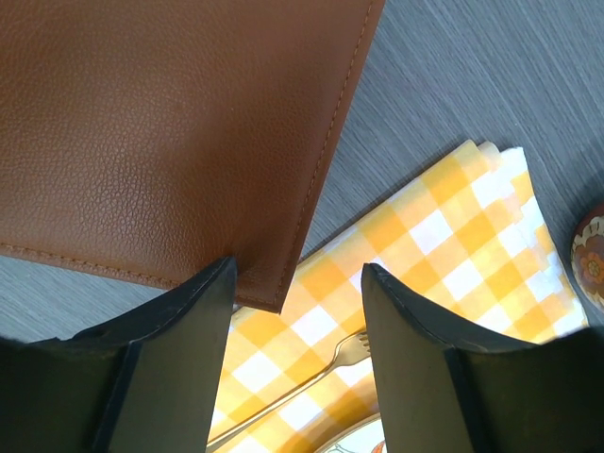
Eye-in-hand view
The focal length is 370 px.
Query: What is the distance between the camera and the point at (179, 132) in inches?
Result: 5.1 inches
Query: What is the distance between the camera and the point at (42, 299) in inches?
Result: 8.8 inches
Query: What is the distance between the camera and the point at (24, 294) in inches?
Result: 8.7 inches
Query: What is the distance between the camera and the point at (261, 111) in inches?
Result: 5.3 inches
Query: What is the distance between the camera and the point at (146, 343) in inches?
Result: 2.7 inches
